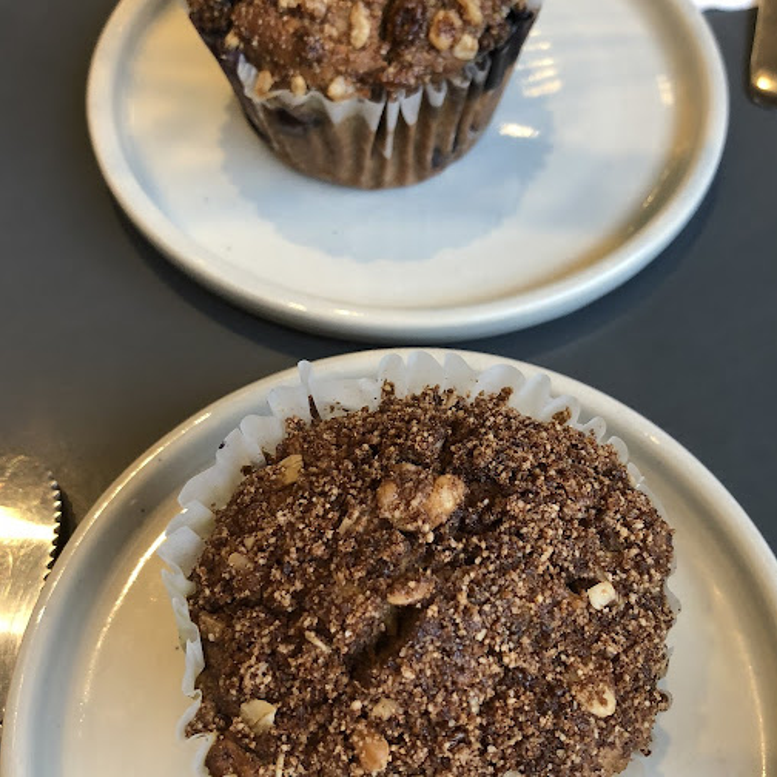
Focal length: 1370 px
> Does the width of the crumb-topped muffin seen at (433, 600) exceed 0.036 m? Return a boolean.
true
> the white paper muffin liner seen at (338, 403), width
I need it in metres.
0.100
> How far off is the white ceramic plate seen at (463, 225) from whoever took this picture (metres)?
0.332
